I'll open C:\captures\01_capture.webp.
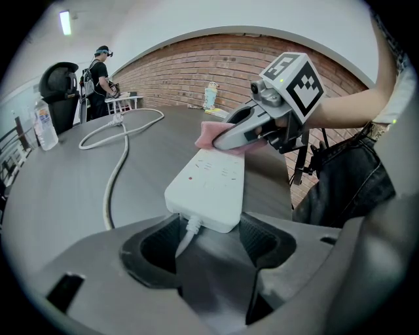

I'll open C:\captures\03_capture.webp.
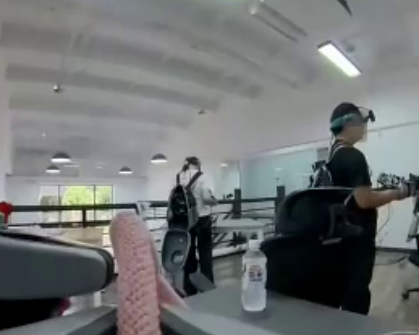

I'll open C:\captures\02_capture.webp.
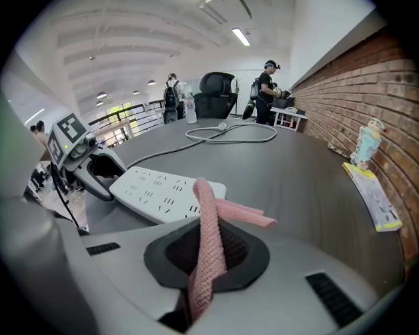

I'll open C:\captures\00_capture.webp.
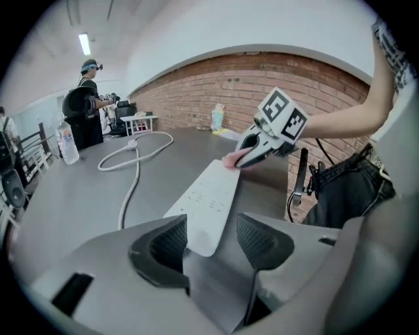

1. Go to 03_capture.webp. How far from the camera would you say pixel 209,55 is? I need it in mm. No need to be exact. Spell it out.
Four thousand one hundred seventy-one millimetres.
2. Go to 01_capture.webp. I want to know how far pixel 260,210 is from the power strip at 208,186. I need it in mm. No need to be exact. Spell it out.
Ninety-four millimetres.
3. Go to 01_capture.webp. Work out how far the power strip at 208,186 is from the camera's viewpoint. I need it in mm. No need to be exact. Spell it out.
One hundred fourteen millimetres.
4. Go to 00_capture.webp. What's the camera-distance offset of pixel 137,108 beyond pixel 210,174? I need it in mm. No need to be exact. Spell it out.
Two thousand one hundred forty-three millimetres.
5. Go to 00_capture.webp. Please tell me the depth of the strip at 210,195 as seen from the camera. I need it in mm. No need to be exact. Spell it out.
One hundred seventy-six millimetres.
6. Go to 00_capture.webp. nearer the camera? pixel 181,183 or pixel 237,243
Pixel 237,243.
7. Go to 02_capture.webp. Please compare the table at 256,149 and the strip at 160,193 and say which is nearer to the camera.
The strip.
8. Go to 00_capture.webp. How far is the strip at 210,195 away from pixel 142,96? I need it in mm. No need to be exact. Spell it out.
Three thousand one hundred thirty-eight millimetres.
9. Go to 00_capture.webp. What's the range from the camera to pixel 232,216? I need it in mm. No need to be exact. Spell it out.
One hundred seventy-eight millimetres.
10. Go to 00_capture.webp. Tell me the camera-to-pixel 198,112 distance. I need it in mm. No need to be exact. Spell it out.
One thousand seventeen millimetres.
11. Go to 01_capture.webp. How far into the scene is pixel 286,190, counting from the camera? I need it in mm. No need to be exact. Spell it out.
One hundred eighty-three millimetres.
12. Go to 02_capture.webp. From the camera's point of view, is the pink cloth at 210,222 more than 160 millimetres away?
No.
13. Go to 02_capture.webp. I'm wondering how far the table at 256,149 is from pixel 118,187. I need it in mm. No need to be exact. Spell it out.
Three hundred seventy-six millimetres.
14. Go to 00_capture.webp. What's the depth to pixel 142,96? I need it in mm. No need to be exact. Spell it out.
One thousand nine hundred forty-five millimetres.
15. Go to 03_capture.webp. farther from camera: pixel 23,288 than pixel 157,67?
No.
